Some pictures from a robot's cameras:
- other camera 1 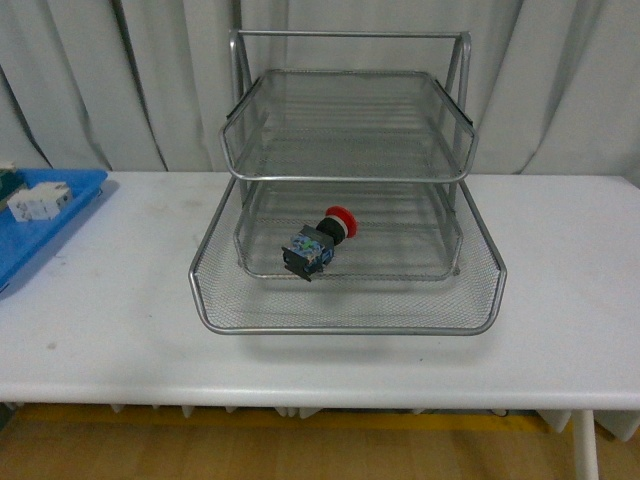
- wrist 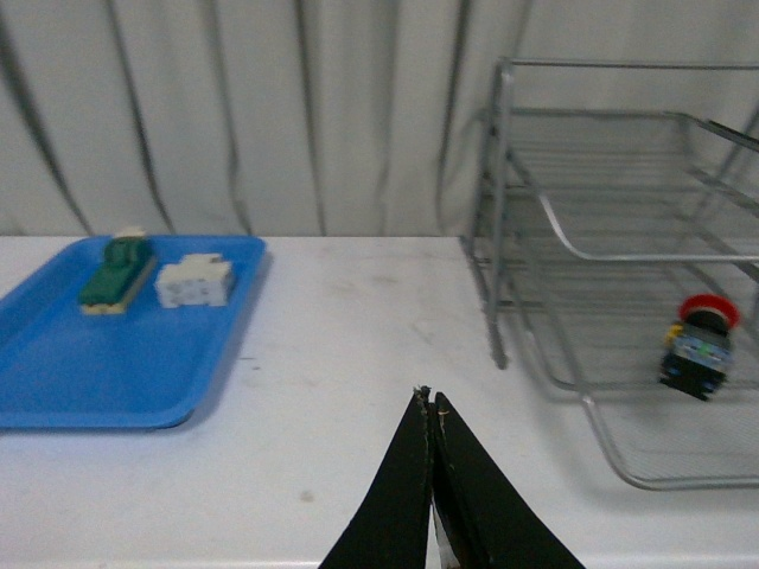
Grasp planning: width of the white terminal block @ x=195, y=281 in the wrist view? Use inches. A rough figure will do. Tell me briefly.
About 3 inches across.
